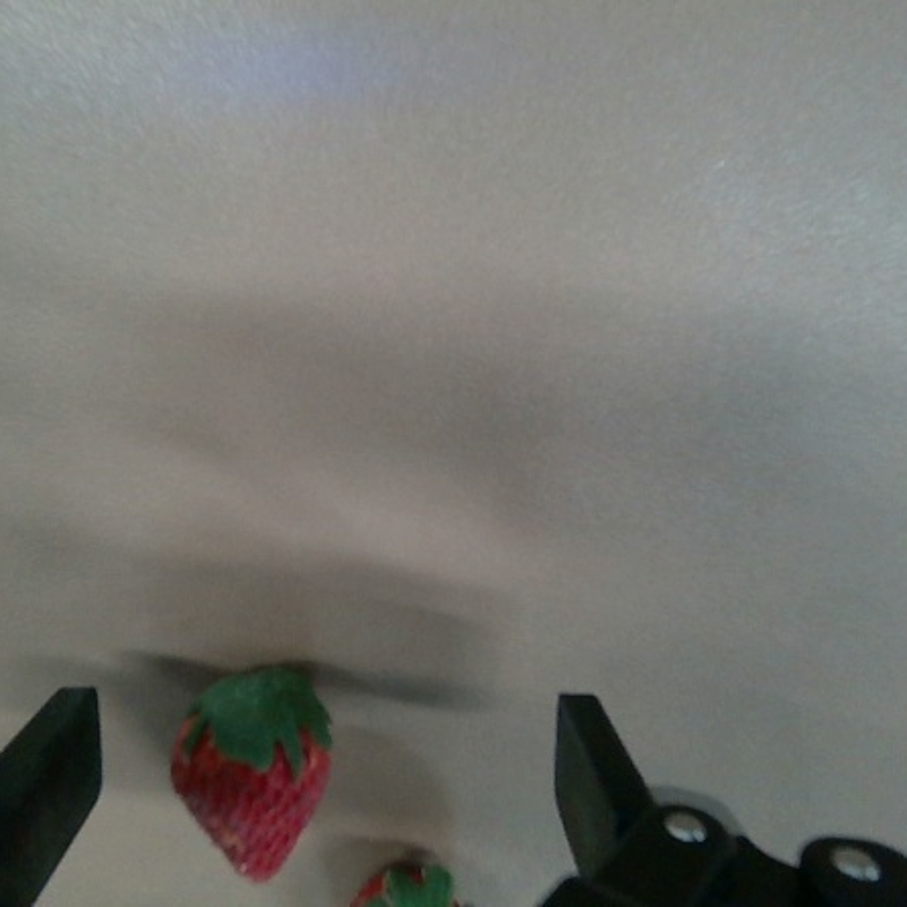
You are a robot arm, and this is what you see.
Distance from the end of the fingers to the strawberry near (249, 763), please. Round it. approx. 3cm
